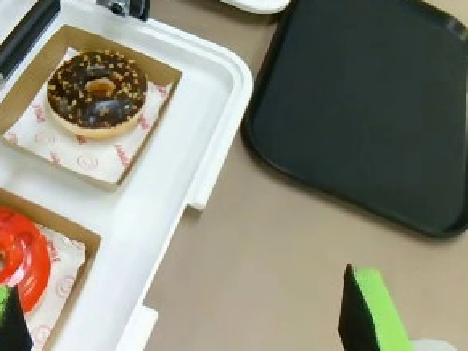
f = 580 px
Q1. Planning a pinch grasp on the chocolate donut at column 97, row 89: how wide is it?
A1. I'd estimate 0.091 metres.

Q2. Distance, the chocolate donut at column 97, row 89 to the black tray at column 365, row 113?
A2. The distance is about 0.286 metres.

